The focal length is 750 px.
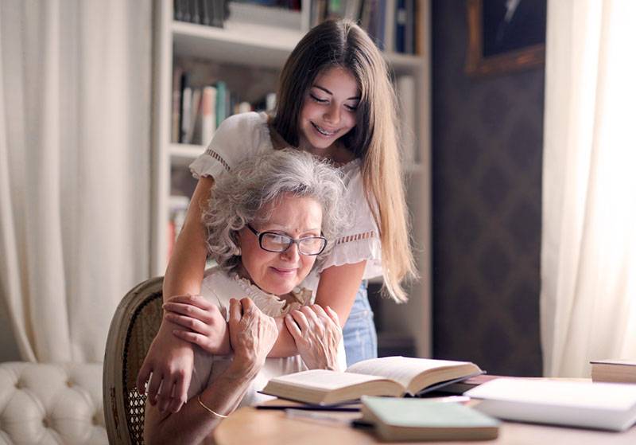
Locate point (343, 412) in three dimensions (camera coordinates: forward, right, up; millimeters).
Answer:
(1072, 37, -273)

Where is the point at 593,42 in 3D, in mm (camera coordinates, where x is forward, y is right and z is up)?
(2318, 856, 558)

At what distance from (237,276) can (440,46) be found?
2055mm

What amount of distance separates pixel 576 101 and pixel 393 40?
1035mm

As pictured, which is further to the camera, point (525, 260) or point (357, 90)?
point (525, 260)

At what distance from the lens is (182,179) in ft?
10.0

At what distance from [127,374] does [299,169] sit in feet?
2.06

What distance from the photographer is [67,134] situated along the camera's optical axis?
2.57 metres

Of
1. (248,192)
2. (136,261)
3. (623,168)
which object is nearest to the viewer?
(248,192)

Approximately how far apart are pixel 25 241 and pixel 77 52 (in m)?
0.68

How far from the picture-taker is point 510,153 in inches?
116

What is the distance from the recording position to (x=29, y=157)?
2.48m

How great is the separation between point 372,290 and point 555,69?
4.23 ft

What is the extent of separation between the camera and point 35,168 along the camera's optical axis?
8.11ft

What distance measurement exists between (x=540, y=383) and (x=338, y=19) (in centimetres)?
99

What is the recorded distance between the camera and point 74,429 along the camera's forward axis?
2.28 metres

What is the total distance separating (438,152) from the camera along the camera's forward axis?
3297 millimetres

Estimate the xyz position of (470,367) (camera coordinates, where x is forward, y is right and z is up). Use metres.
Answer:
(1.24, 0.25, -0.24)

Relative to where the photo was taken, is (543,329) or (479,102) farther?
(479,102)

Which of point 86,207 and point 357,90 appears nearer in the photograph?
point 357,90

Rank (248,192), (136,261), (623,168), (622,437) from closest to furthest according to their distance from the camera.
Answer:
(622,437), (248,192), (623,168), (136,261)

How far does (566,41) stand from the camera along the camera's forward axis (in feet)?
7.99

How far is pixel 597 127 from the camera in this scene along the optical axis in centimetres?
228
